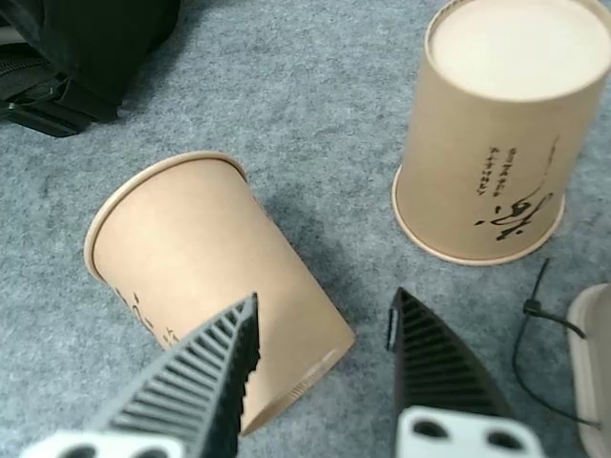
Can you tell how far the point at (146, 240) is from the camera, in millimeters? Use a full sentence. From the lens, the point at (146, 240) is about 152 millimeters away.
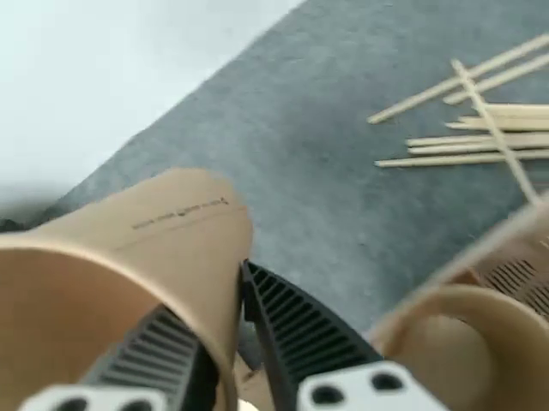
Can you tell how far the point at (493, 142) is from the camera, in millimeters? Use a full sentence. From the lens, the point at (493, 142) is about 322 millimeters away.
